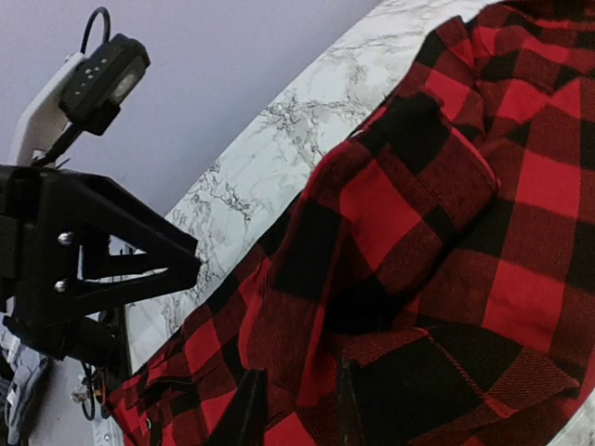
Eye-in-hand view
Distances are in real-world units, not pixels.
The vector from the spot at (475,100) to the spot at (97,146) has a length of 507 millimeters.
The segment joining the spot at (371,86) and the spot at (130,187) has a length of 408 millimeters.
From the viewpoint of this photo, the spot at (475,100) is 208 millimeters away.
